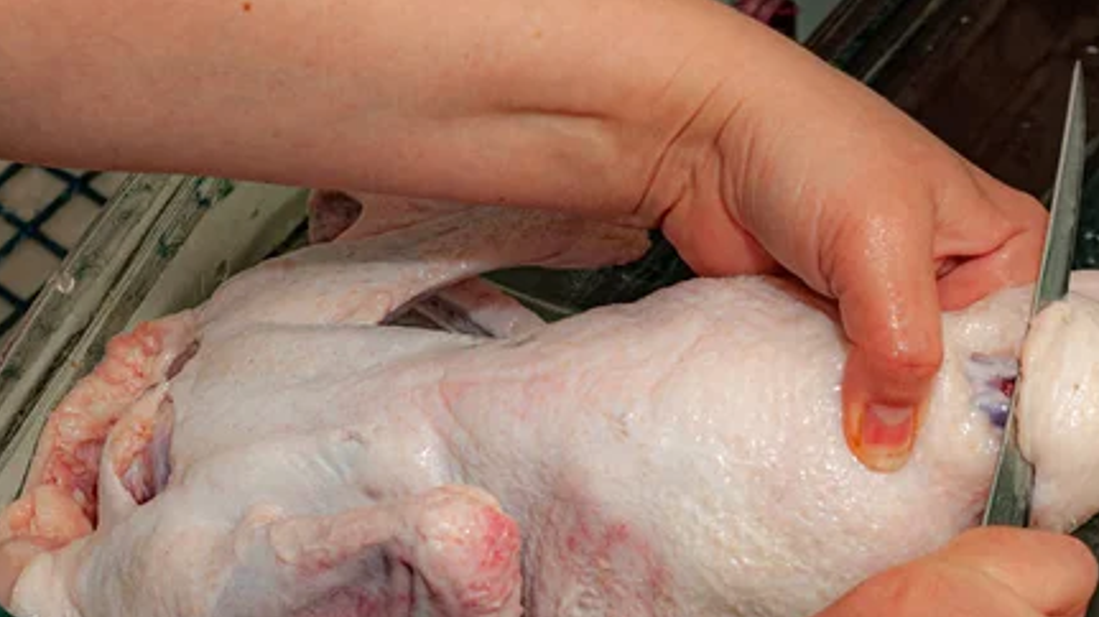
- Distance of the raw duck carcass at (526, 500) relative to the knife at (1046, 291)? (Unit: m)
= 0.148
